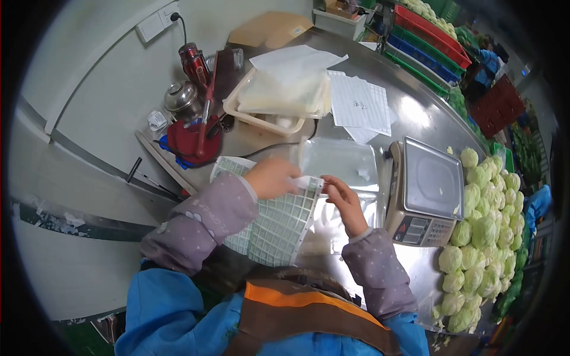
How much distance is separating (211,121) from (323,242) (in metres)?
0.531

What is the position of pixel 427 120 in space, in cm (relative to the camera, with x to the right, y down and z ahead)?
(69.8, -26.5, 67.5)

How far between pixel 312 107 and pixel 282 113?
94mm

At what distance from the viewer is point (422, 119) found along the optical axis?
0.671m

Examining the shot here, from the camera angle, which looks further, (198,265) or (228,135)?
(228,135)

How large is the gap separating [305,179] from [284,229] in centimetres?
13.2

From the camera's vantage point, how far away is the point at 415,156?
47.2 centimetres

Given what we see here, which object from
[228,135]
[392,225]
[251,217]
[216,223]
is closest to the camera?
[216,223]

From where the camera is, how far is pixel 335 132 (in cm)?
61.6

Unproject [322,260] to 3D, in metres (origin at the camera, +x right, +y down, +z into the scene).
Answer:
(0.101, 0.247, 0.477)

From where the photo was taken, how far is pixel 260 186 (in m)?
0.313

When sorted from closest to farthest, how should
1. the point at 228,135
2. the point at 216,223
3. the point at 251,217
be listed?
the point at 216,223
the point at 251,217
the point at 228,135

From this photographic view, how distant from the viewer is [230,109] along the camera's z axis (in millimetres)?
548

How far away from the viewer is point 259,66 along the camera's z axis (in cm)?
57.8

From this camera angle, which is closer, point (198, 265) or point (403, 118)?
point (198, 265)

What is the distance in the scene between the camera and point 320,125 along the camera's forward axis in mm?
622

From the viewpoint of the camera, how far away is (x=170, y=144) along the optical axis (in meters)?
0.543

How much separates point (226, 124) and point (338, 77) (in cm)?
52.5

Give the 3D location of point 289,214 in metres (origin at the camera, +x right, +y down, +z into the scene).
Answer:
(0.005, 0.090, 0.404)

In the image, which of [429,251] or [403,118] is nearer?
[429,251]

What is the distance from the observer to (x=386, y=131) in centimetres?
63.1

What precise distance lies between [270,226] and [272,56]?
59.5 centimetres

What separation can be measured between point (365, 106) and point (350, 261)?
0.599 m
